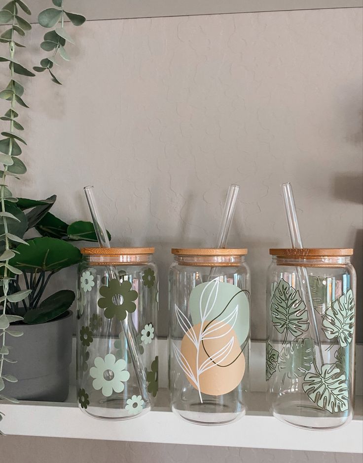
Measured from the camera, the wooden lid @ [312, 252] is 48.9 cm away.
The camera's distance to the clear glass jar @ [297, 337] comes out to 50.5 cm.
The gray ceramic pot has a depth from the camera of 52.6 cm.
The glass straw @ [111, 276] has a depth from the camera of 51.7 cm.
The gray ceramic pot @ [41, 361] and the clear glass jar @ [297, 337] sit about 22.2 cm from each other.
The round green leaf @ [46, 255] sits 53.4 cm from the camera.
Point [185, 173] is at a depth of 61.3 cm.
